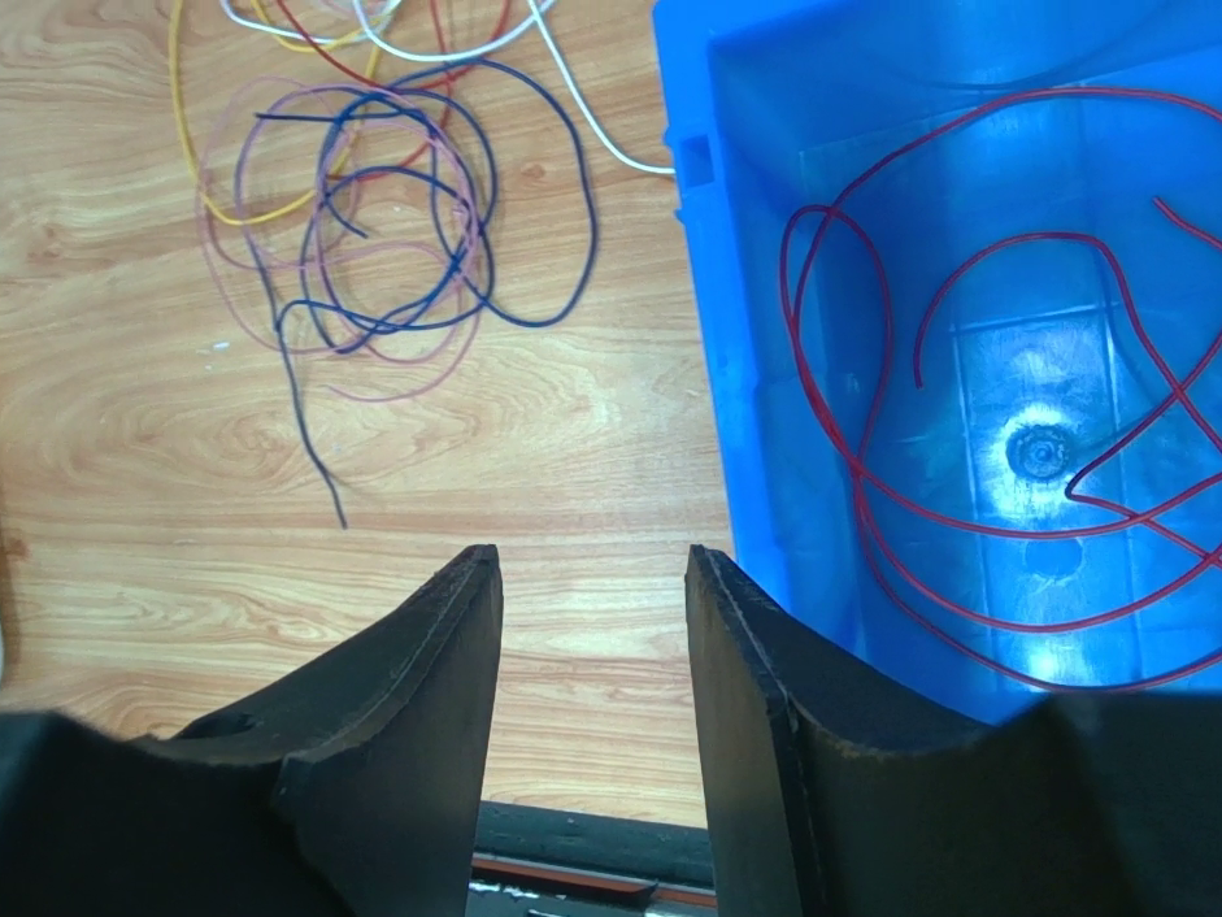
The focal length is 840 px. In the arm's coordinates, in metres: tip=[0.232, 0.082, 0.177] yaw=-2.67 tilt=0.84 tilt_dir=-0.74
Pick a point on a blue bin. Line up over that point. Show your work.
Blue bin: at (808, 82)
Where the gripper would land: (764, 464)
Gap right in the picture ≈ 0.024 m
Gap up in the picture ≈ 0.107 m
Picture right, in the arm's axes = (cos(yaw), sin(yaw)) = (cos(-2.67), sin(-2.67)) = (-0.891, -0.454)
Picture up, in the arm's axes = (-sin(yaw), cos(yaw)) = (0.454, -0.891)
Move = gap right × picture right + gap up × picture up = 0.024 × (-0.891, -0.454) + 0.107 × (0.454, -0.891) = (0.027, -0.106) m
Goal = tip + move = (0.232, 0.082) + (0.027, -0.106) = (0.259, -0.024) m
Distance to move = √(0.027² + (-0.106)²) = 0.109 m
Already lined up (within 0.02 m)? 0.109 ≥ 0.02, so no
